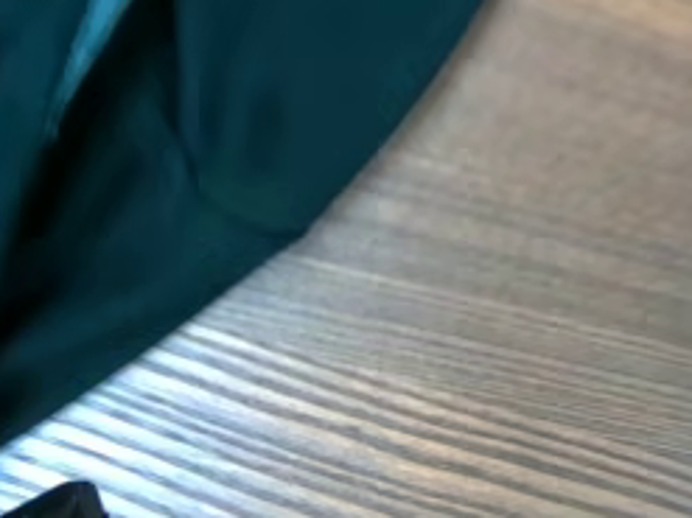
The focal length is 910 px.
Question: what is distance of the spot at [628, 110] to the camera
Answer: The estimated depth of the spot at [628, 110] from the camera is 25.8 centimeters.

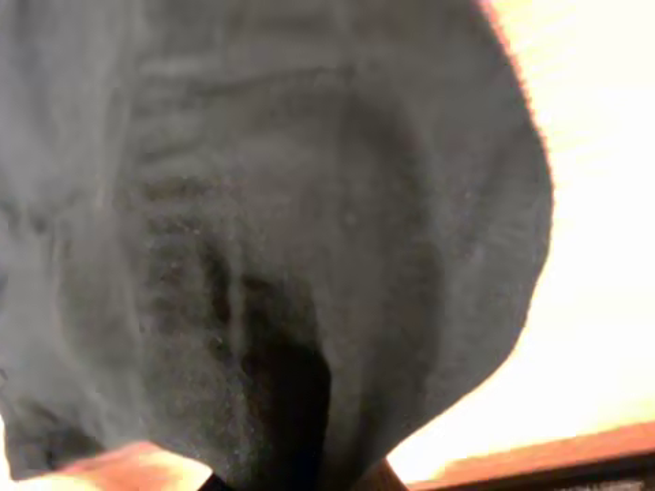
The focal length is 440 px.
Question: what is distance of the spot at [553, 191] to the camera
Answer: The estimated depth of the spot at [553, 191] from the camera is 20.7 centimeters.

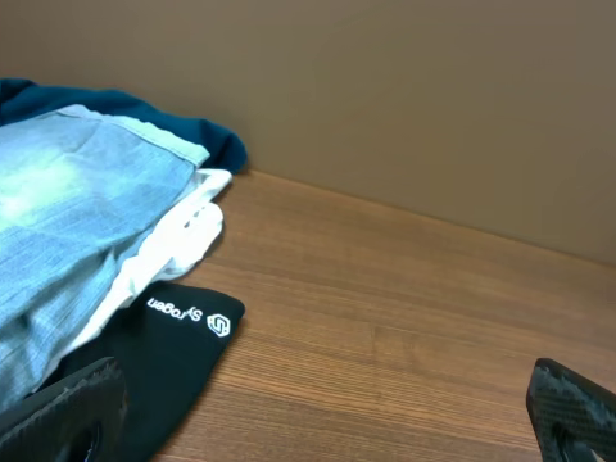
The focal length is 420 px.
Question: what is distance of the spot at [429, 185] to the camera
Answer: The estimated depth of the spot at [429, 185] from the camera is 61.0 centimeters.

